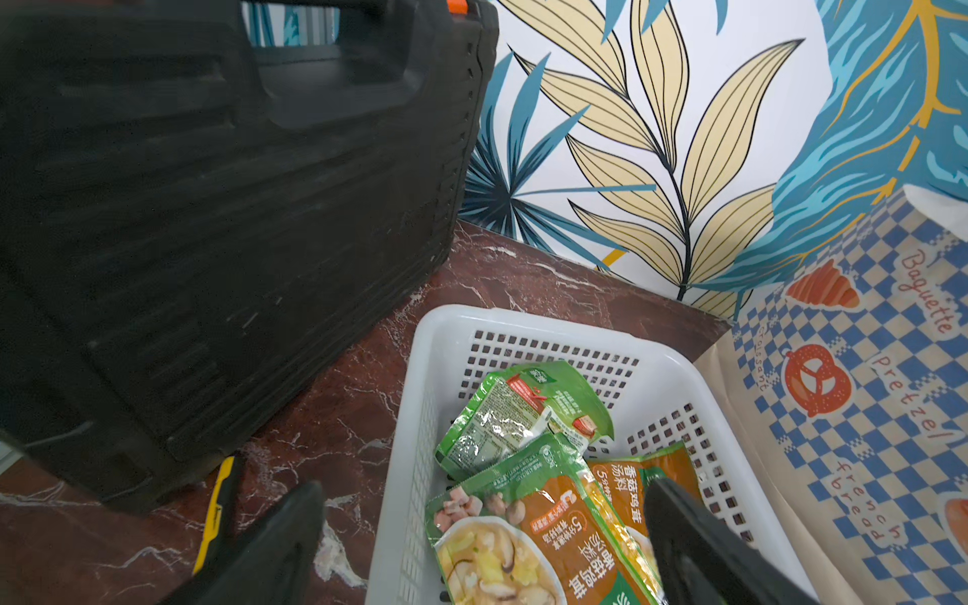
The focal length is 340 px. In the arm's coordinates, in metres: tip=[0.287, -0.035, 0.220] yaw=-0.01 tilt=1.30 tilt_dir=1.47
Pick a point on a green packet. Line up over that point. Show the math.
Green packet: pixel (529, 400)
Going straight down, the gripper lands at: (410, 581)
Gap right in the image ≈ 0.099 m
Gap up in the image ≈ 0.142 m
Image right, in the arm's axes = (cos(yaw), sin(yaw)) = (cos(-0.01), sin(-0.01)) = (1.000, -0.010)
Image up, in the arm's axes = (-sin(yaw), cos(yaw)) = (0.010, 1.000)
Move = gap right * image right + gap up * image up = 0.099 * (1.000, -0.010) + 0.142 * (0.010, 1.000) = (0.100, 0.141) m
New position = tip + move = (0.287, -0.035) + (0.100, 0.141) = (0.387, 0.106) m
Distance to move = sqrt(0.100^2 + 0.141^2) = 0.173 m
Lined up before moving (within 0.02 m)? 0.173 >= 0.02, so no
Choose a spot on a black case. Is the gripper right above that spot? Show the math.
Black case: pixel (233, 187)
Going straight down, the gripper lands at: (410, 581)
Gap right in the image ≈ -0.120 m
Gap up in the image ≈ 0.114 m
Image right, in the arm's axes = (cos(yaw), sin(yaw)) = (cos(-0.01), sin(-0.01)) = (1.000, -0.010)
Image up, in the arm's axes = (-sin(yaw), cos(yaw)) = (0.010, 1.000)
Move = gap right * image right + gap up * image up = -0.120 * (1.000, -0.010) + 0.114 * (0.010, 1.000) = (-0.119, 0.115) m
New position = tip + move = (0.287, -0.035) + (-0.119, 0.115) = (0.168, 0.080) m
Distance to move = sqrt((-0.119)^2 + 0.115^2) = 0.165 m
Lined up (within 0.02 m)? 0.165 >= 0.02, so no
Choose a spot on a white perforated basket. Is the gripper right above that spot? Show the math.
White perforated basket: pixel (653, 391)
Going straight down, the gripper lands at: (410, 581)
Gap right in the image ≈ 0.215 m
Gap up in the image ≈ 0.150 m
Image right, in the arm's axes = (cos(yaw), sin(yaw)) = (cos(-0.01), sin(-0.01)) = (1.000, -0.010)
Image up, in the arm's axes = (-sin(yaw), cos(yaw)) = (0.010, 1.000)
Move = gap right * image right + gap up * image up = 0.215 * (1.000, -0.010) + 0.150 * (0.010, 1.000) = (0.216, 0.148) m
New position = tip + move = (0.287, -0.035) + (0.216, 0.148) = (0.503, 0.113) m
Distance to move = sqrt(0.216^2 + 0.148^2) = 0.262 m
Lined up (within 0.02 m)? 0.262 >= 0.02, so no
